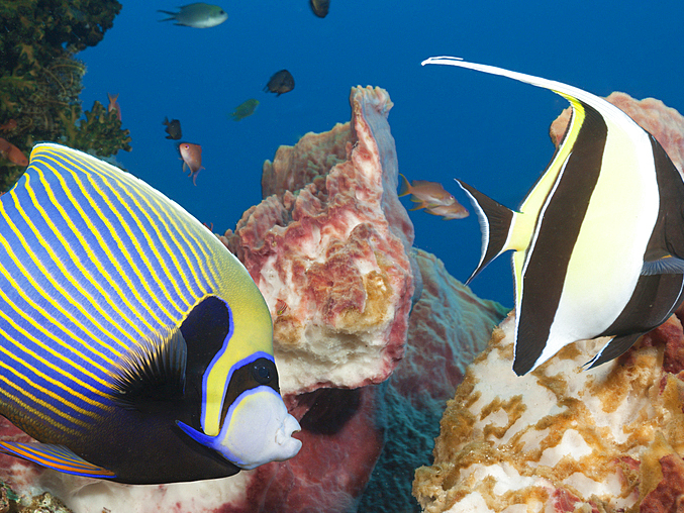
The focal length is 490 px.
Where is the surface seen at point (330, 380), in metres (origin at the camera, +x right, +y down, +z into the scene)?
(-0.05, 0.51, 1.98)

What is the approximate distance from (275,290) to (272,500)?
1.00 m

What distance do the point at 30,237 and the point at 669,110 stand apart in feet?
10.2

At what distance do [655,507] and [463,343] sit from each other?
2.77 meters

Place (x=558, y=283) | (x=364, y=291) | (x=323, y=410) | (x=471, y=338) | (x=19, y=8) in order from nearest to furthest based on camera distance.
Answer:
(x=558, y=283), (x=364, y=291), (x=323, y=410), (x=471, y=338), (x=19, y=8)

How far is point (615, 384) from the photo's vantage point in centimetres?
160

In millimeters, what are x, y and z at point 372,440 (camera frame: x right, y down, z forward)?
(164, 1027, 2674)

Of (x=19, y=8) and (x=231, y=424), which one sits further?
(x=19, y=8)

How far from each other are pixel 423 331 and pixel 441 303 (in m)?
0.42

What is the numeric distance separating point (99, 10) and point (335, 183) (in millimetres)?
5597

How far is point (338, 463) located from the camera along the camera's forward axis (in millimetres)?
2494

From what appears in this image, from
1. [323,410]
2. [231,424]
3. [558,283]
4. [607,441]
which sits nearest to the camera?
[231,424]

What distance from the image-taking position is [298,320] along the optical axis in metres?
1.88

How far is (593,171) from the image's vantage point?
3.79 ft

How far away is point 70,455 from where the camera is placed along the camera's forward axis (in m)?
0.90

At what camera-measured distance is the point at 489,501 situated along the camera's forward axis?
1.48 metres

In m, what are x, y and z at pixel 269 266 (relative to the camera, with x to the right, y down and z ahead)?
(-0.31, 0.04, 2.05)

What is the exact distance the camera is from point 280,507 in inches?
88.1

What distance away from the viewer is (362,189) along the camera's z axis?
218cm

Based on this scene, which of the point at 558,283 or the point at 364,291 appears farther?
the point at 364,291

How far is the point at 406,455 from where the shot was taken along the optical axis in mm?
3112

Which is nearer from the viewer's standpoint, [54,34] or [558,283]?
[558,283]

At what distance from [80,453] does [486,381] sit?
1.49 m
